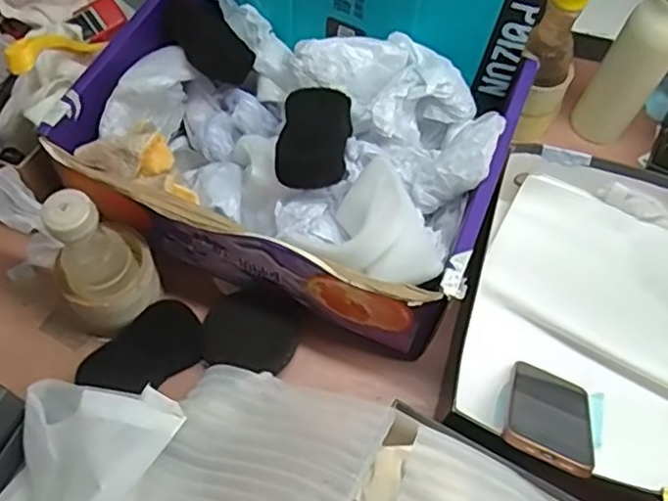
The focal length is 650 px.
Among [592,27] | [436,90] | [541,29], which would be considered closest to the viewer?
[436,90]

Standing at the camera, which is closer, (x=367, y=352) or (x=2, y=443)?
(x=2, y=443)

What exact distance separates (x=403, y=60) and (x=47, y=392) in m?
0.457

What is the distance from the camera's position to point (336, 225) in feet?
1.958

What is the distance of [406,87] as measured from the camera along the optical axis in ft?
2.053

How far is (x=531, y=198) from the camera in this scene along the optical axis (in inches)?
28.37

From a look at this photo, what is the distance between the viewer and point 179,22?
69.7 centimetres

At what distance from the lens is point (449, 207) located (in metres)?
0.626

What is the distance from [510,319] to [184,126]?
40.4 centimetres

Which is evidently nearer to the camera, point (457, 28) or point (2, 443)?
point (2, 443)

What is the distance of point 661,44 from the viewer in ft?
2.238

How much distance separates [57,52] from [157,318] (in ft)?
0.968

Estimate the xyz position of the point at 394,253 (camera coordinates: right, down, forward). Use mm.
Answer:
(53, 3, 576)

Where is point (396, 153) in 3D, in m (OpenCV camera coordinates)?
(0.060, -0.093, 0.624)

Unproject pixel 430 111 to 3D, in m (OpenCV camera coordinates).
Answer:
(0.096, -0.139, 0.648)

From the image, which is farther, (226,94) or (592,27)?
(592,27)

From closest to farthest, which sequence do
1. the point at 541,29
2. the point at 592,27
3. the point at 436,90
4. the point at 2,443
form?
the point at 2,443
the point at 436,90
the point at 541,29
the point at 592,27

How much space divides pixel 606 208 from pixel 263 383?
41.0 centimetres

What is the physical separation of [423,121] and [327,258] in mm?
206

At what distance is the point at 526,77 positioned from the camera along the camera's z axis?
2.141 ft

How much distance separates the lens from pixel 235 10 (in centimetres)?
69.0

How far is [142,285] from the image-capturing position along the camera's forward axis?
2.001ft

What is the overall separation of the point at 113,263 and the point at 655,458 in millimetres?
521
